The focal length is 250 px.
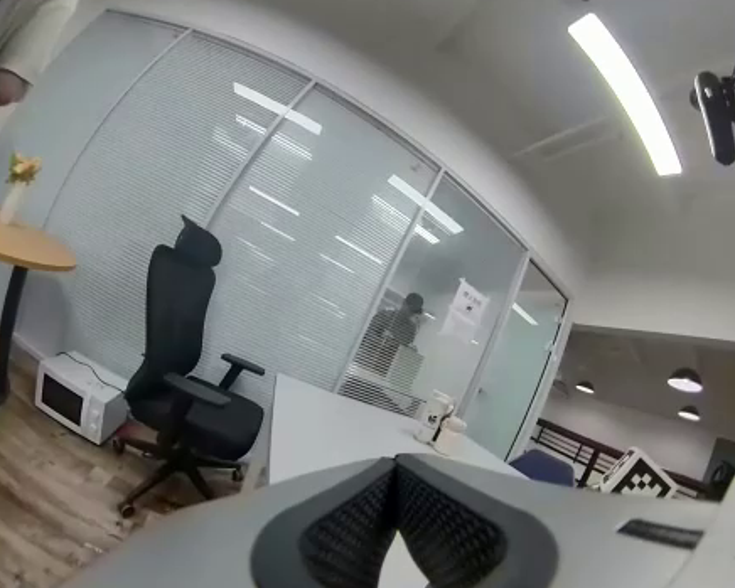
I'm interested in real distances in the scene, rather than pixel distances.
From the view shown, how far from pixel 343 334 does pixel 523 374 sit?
1811 millimetres

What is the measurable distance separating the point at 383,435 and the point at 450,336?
120.9cm

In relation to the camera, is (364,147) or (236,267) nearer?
(236,267)

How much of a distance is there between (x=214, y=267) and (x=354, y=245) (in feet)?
2.572

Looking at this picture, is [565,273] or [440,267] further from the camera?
[565,273]

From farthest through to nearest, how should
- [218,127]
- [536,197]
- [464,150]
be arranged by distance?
1. [536,197]
2. [464,150]
3. [218,127]

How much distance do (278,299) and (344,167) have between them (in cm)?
89.1

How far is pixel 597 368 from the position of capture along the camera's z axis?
3.667 m

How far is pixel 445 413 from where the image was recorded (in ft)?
2.613

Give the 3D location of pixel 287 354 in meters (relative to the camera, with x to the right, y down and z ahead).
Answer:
(-0.461, 0.339, 1.392)

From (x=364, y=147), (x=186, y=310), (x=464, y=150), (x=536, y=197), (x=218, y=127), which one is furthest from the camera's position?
(x=536, y=197)

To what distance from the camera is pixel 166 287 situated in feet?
2.680

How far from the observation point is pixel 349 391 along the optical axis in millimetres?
1503

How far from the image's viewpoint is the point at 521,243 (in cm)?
201.9

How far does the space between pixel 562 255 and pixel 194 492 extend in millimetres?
3438

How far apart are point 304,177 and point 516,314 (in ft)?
6.523

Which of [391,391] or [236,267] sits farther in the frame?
[391,391]

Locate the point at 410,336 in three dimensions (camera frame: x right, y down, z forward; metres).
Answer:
(0.287, 0.279, 1.652)

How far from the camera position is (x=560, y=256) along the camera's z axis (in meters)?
2.249

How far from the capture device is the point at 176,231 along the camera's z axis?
3.967ft

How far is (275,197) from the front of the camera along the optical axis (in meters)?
1.392

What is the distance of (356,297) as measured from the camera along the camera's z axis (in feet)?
5.047

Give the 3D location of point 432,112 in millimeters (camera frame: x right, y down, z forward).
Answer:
(473, -1427, 1755)
